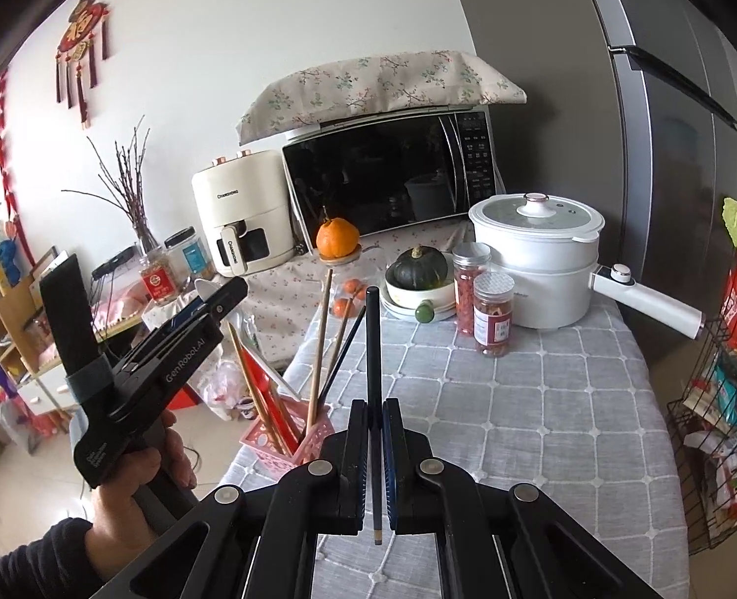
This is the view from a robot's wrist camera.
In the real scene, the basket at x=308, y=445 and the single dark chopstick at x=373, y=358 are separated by 7 inches, point to point.
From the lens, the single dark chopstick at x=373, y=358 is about 5 inches away.
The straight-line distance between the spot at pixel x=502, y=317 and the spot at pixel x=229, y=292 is 13 inches.
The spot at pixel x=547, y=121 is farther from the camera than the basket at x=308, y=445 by 11 inches.
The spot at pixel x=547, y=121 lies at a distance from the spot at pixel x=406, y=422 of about 29 inches.
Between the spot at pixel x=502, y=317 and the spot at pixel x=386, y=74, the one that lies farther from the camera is the spot at pixel x=386, y=74.
